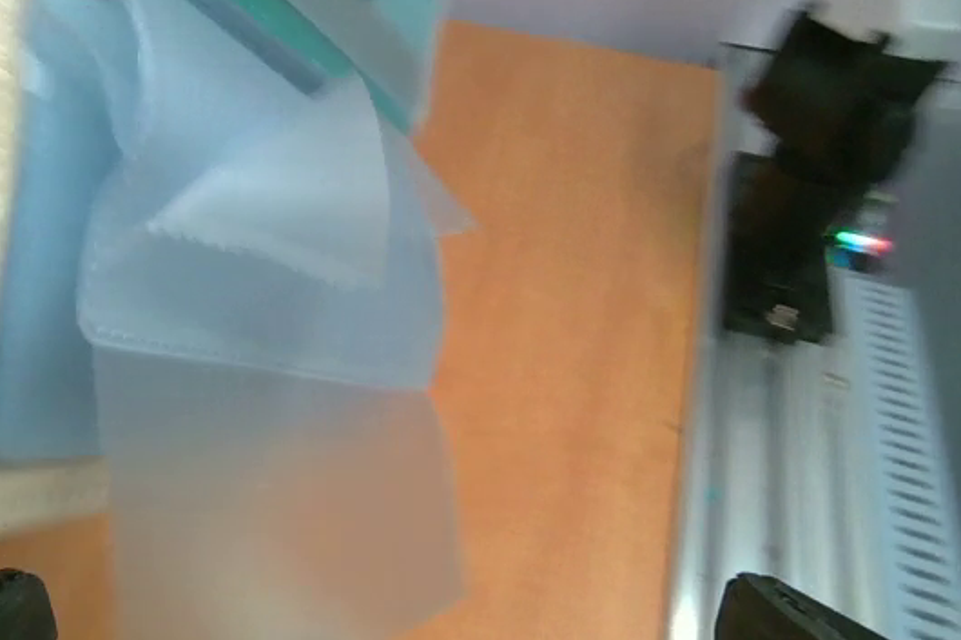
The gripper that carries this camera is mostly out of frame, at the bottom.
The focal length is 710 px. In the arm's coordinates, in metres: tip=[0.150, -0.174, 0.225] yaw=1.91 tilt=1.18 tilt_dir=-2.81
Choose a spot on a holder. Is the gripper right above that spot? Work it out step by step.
Holder: at (20, 298)
Spot straight below the gripper: below the image
Error right in the image ≈ -0.049 m
Error up in the image ≈ 0.031 m
Image right, in the arm's axes = (cos(yaw), sin(yaw)) = (cos(1.91), sin(1.91)) = (-0.333, 0.943)
Image up, in the arm's axes = (-sin(yaw), cos(yaw)) = (-0.943, -0.333)
Move = error right · image right + error up · image up = -0.049 · (-0.333, 0.943) + 0.031 · (-0.943, -0.333) = (-0.013, -0.057) m
Goal = tip + move = (0.150, -0.174) + (-0.013, -0.057) = (0.137, -0.231) m
Distance to move = √((-0.013)² + (-0.057)²) = 0.058 m
Lined up (within 0.02 m)? 0.058 ≥ 0.02, so no
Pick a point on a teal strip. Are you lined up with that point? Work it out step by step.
Teal strip: at (243, 2)
Spot straight below the gripper: below the image
Error right in the image ≈ -0.024 m
Error up in the image ≈ 0.082 m
Image right, in the arm's axes = (cos(yaw), sin(yaw)) = (cos(1.91), sin(1.91)) = (-0.333, 0.943)
Image up, in the arm's axes = (-sin(yaw), cos(yaw)) = (-0.943, -0.333)
Move = error right · image right + error up · image up = -0.024 · (-0.333, 0.943) + 0.082 · (-0.943, -0.333) = (-0.069, -0.050) m
Goal = tip + move = (0.150, -0.174) + (-0.069, -0.050) = (0.081, -0.224) m
Distance to move = √((-0.069)² + (-0.050)²) = 0.085 m
Lined up (within 0.02 m)? 0.085 ≥ 0.02, so no
